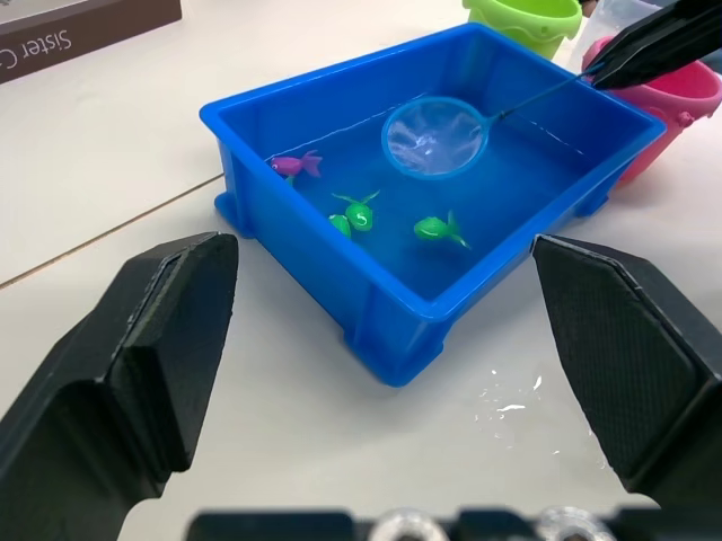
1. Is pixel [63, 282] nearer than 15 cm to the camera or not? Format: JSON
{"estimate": false}
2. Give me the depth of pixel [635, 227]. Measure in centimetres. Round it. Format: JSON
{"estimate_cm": 37}
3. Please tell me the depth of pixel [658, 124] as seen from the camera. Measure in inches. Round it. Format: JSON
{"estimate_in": 13}
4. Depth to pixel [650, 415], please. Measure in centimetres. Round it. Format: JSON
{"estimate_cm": 6}
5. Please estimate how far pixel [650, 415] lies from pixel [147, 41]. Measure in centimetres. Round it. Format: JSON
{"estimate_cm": 52}
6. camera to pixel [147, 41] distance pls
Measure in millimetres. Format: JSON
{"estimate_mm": 438}
